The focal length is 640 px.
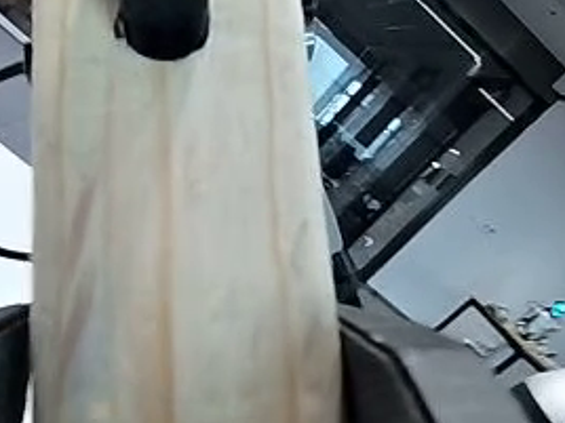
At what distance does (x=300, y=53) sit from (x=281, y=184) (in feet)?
0.07

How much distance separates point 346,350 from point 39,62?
2.39 inches

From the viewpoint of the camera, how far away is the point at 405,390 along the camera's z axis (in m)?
0.07

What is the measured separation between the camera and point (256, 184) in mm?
91

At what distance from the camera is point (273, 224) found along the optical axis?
8.9cm

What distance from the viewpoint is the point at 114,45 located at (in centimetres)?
9.5

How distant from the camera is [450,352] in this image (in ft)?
0.24

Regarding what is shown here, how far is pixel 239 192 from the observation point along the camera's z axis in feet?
0.30

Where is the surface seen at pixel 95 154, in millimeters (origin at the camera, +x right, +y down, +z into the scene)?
(-26, -8, 88)

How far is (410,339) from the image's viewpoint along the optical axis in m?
0.08

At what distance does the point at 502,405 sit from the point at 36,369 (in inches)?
2.18

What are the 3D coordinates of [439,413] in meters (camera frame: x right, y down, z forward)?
(0.015, 0.020, 0.064)

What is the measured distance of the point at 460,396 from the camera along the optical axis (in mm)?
67

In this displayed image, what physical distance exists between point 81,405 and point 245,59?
0.06 m

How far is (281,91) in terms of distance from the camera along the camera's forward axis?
98 millimetres

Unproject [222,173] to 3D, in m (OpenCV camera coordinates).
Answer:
(-0.009, -0.005, 0.091)
